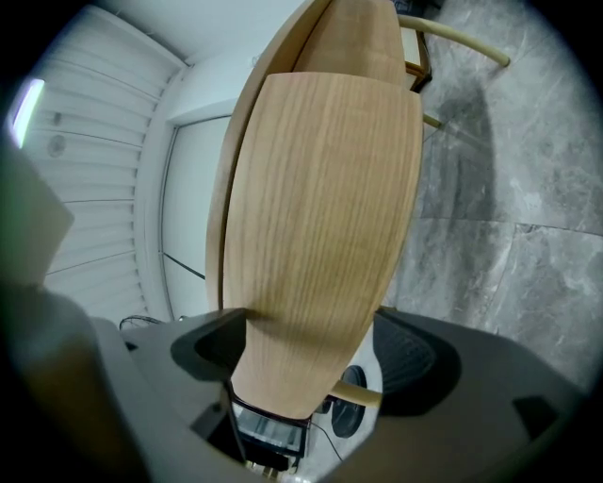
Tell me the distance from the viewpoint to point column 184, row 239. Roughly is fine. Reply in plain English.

139 cm from the camera.

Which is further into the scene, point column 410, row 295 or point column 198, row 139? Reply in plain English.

It's point column 198, row 139.

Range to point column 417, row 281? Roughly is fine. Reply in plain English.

The camera is 47 cm from point column 417, row 281.

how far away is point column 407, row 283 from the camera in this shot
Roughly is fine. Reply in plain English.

Depth: 53 cm.

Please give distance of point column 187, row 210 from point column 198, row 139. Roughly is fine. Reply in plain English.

Around 83 cm, point to point.

